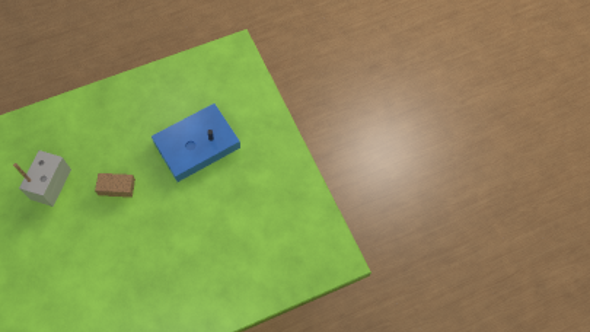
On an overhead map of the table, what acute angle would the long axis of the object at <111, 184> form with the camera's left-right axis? 2 degrees
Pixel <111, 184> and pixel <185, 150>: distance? 14 centimetres
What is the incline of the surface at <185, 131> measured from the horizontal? 0 degrees
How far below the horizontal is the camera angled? 66 degrees
